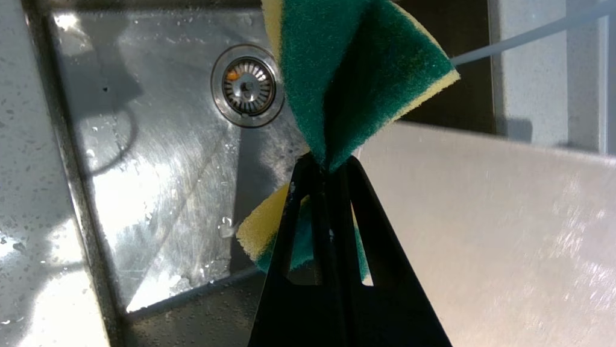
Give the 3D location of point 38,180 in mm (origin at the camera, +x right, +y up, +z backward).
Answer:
(-172, -4, -242)

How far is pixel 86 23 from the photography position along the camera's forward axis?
0.421m

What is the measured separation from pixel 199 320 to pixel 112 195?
18.0 centimetres

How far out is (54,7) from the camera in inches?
15.45

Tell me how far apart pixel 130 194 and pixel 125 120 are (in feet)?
0.287

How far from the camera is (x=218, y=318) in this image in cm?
46.3

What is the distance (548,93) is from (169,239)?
557 mm

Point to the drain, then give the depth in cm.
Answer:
(246, 85), 53.0 cm

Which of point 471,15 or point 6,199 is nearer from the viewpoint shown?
point 6,199

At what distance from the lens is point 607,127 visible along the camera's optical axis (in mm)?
584

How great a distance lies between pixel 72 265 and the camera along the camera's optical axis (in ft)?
0.840

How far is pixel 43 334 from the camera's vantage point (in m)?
0.248

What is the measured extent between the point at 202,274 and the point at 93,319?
24.8 cm

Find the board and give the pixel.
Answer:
[520, 260]

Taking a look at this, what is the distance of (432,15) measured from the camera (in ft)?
1.764

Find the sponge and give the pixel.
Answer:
(352, 61)

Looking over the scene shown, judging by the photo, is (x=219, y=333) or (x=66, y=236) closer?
(x=66, y=236)

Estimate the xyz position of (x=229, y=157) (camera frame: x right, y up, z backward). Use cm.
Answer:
(-10.6, 2.1, -52.2)

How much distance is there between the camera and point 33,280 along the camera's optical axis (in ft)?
0.798
